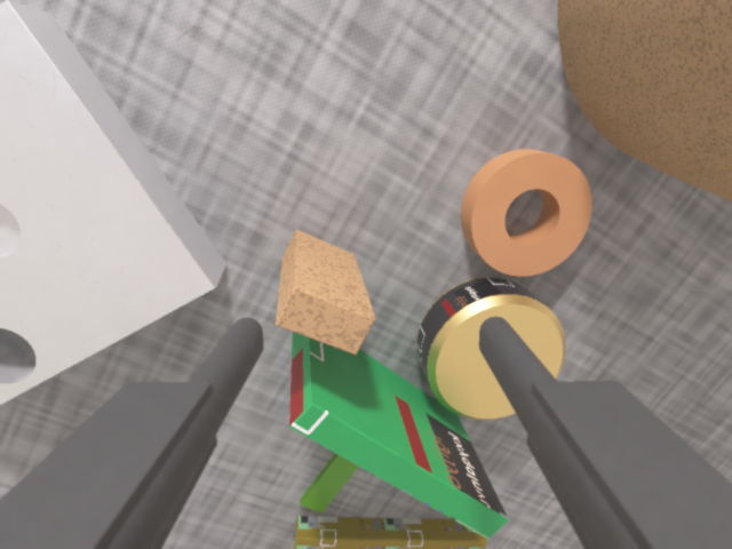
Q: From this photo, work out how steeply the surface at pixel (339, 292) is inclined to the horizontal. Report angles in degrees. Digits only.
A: 90
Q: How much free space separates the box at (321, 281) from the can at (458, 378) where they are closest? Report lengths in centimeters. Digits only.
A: 5.7
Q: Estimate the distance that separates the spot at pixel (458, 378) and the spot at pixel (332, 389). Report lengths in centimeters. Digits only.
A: 8.4
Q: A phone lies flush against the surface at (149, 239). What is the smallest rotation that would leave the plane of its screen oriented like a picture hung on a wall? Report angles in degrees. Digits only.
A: 90
